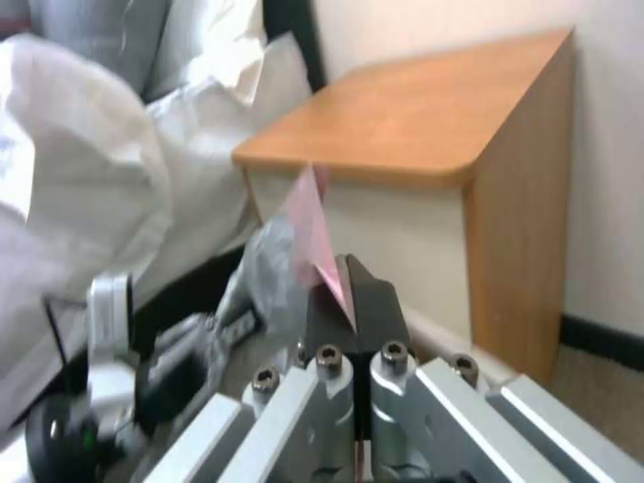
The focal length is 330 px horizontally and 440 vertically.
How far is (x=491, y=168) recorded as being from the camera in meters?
0.285

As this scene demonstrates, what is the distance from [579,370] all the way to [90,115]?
0.810m

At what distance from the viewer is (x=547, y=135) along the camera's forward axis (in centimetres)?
39.6

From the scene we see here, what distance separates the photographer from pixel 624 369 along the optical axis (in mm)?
561

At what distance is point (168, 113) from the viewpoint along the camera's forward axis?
0.535 meters

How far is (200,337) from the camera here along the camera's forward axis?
25.1 cm

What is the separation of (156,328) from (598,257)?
2.402 feet

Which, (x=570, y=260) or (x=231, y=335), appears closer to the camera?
(x=231, y=335)

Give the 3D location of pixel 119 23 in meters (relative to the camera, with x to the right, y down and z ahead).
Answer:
(-0.341, -0.276, 0.545)

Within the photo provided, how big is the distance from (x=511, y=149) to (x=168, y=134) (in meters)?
0.488

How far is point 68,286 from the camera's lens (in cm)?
41.1

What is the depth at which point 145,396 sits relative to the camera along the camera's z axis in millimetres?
228

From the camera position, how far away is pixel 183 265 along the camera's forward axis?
0.548 meters

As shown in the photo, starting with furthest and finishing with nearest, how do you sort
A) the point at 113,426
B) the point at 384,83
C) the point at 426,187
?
1. the point at 384,83
2. the point at 426,187
3. the point at 113,426

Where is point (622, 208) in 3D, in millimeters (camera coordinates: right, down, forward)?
(448, -38, 483)

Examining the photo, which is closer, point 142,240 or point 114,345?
point 114,345

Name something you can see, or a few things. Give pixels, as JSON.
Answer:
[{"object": "pink hem", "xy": [316, 235]}]

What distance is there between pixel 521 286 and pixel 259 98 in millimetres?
493
